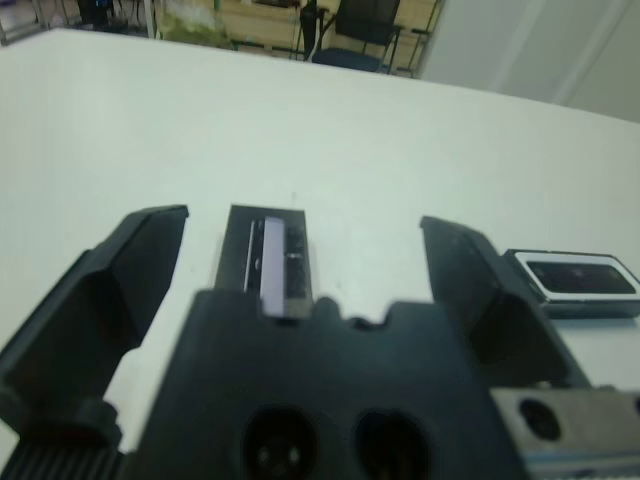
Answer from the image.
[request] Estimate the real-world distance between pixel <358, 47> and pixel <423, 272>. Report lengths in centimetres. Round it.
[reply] Roughly 265 cm.
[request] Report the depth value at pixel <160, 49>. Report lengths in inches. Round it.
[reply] Roughly 22 in.
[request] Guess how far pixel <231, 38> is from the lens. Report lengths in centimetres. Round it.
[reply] Roughly 239 cm.
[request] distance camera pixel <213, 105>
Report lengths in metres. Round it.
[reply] Roughly 0.40 m.
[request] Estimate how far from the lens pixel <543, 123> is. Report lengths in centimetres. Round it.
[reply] Roughly 56 cm.
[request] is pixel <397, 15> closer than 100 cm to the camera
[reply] No.
